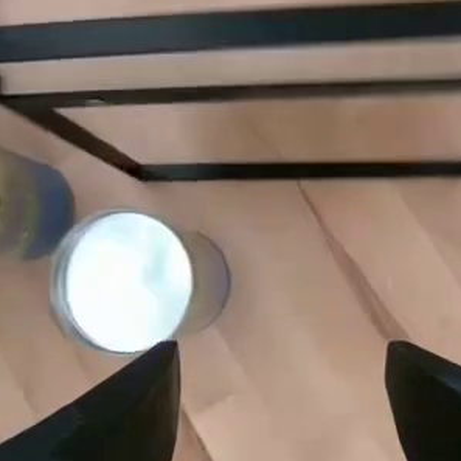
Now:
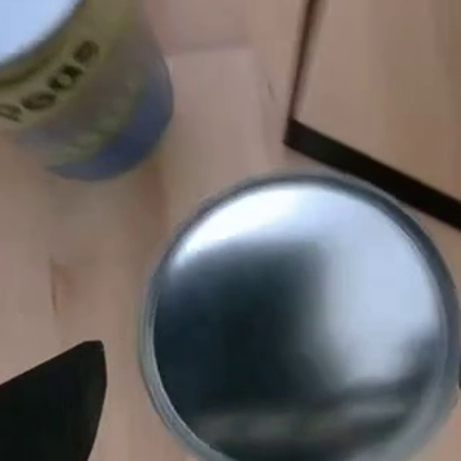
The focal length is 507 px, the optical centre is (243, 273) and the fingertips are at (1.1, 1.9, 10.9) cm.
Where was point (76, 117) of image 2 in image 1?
[9, 229]
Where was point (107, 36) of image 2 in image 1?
[1, 186]
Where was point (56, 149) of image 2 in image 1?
[15, 248]
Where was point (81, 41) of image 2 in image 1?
out of view
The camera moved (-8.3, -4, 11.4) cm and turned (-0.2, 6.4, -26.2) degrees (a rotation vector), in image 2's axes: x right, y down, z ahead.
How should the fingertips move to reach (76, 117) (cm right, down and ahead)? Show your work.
Match in image 1: (9, 229)
Lens distortion: small
Corrected for the turn = (9, 229) rotated by (0.2, -6.4, 26.2) degrees = (-14, 107)
Disparity in x = -14 - 76 = -90 px
Pixels from centre = -14 - 243 = -257 px
Depth = (focal length * move right - pixels from centre * move ahead) / disparity = (507 * (-8.3) - (-257) * 11.4) / (-90) = (-4208.1 - (-2929.8)) / (-90) = -1278.3 / (-90) = 14.2 cm
Right of the camera = (x - centre x) * depth / focal length = (76 - 243) * 14.2 / 507 = -4.7 cm
Down from the camera = (y - centre y) * depth / focal length = (117 - 273) * 14.2 / 507 = -4.4 cm
Offset = (right, down, depth) - fingertips = (-4.7, -4.4, 14.2) - (1.1, 1.9, 10.9) = (-5.8, -6.3, 3.3) cm
Between the fingers? no
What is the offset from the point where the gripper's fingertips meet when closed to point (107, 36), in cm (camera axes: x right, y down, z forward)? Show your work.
Match in image 1: (1, 186)
Lens distortion: small
Corrected for the turn = (1, 186) rotated by (0.2, -6.4, 26.2) degrees = (-2, 63)
Disparity in x = -2 - 107 = -109 px
Pixels from centre = -2 - 243 = -245 px
Depth = (focal length * move right - pixels from centre * move ahead) / disparity = (507 * (-8.3) - (-245) * 11.4) / (-109) = (-4208.1 - (-2793)) / (-109) = -1415.1 / (-109) = 13.0 cm
Right of the camera = (x - centre x) * depth / focal length = (107 - 243) * 13.0 / 507 = -3.5 cm
Down from the camera = (y - centre y) * depth / focal length = (36 - 273) * 13.0 / 507 = -6.1 cm
Offset = (right, down, depth) - fingertips = (-3.5, -6.1, 13.0) - (1.1, 1.9, 10.9) = (-4.6, -8.0, 2.1) cm
Between the fingers? no
